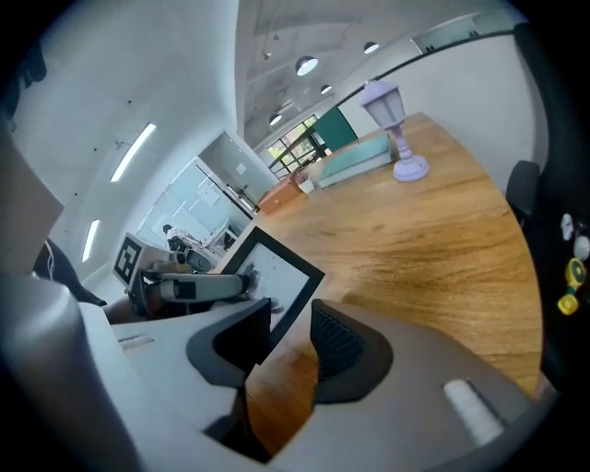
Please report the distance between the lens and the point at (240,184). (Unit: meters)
3.627m
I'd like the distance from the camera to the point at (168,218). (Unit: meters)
2.769m
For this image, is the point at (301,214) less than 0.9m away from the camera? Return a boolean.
True
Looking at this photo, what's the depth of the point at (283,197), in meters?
0.616m
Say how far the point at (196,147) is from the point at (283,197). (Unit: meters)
3.446m
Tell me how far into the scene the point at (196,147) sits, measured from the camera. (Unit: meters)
2.548m
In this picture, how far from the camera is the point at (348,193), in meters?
0.336m
